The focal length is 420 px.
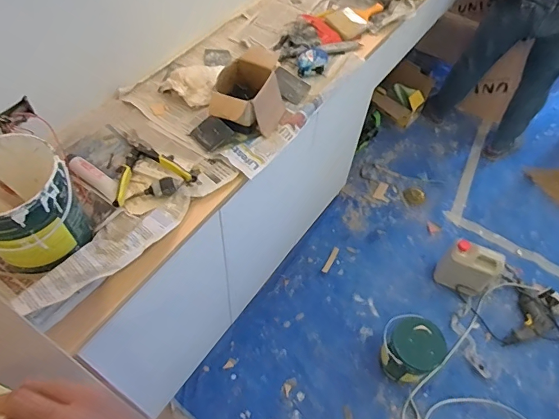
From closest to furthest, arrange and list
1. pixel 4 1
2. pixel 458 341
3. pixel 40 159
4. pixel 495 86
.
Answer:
pixel 4 1, pixel 40 159, pixel 458 341, pixel 495 86

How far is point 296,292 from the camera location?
1.73 meters

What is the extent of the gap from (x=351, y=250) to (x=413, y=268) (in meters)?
0.27

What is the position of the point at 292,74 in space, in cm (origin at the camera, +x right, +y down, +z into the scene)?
(3.6, -36.7, 114.8)

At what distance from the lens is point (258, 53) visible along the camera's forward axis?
101.1 centimetres

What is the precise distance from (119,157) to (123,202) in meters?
0.15

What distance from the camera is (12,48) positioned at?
0.73 meters

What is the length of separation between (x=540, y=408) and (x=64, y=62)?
1.86 metres

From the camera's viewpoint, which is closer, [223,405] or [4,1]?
[4,1]

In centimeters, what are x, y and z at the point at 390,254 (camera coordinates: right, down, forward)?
(48.5, 19.9, 188.2)

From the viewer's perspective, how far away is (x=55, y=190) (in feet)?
2.13

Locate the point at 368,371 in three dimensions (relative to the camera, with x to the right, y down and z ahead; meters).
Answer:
(0.326, 0.595, 1.562)

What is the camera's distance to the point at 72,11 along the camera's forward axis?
34.51 inches

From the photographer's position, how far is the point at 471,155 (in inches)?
90.21

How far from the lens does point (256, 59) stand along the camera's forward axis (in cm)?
100.7

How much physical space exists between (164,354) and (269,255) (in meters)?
0.60

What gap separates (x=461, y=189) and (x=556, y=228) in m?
0.44

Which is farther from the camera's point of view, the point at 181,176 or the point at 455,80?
the point at 455,80

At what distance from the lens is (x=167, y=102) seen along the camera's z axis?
1.04 metres

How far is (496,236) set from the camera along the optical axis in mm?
1968

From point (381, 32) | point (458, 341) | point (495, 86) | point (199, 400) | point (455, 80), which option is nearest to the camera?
point (381, 32)

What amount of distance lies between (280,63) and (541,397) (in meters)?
1.49

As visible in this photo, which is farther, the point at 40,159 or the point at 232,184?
the point at 232,184
